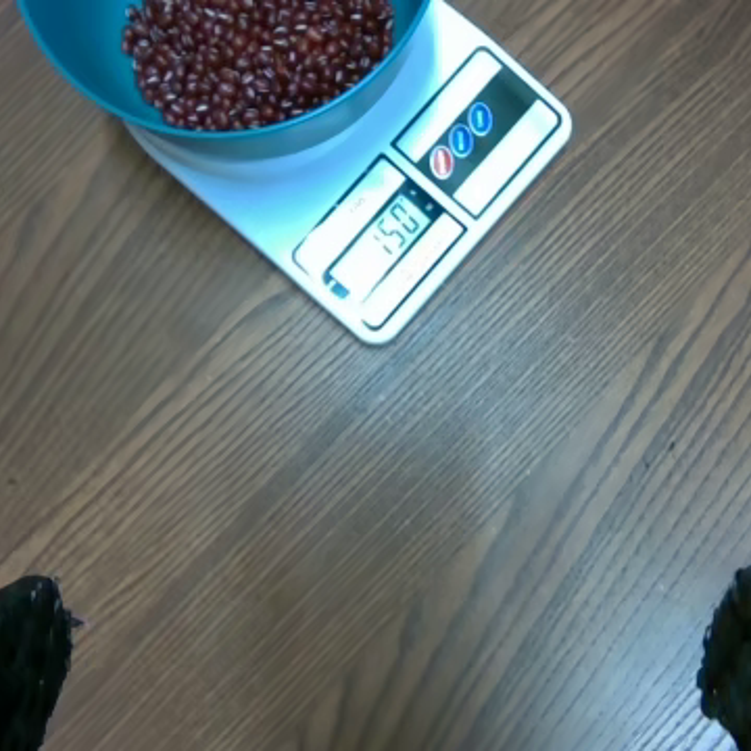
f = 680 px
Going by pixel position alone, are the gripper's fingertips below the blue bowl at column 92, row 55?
yes

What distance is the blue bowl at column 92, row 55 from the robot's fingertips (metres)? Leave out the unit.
0.28

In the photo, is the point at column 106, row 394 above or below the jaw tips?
above

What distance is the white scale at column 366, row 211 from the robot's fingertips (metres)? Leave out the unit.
0.25

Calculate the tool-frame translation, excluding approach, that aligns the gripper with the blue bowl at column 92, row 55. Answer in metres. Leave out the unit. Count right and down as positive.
[-0.13, -0.07]

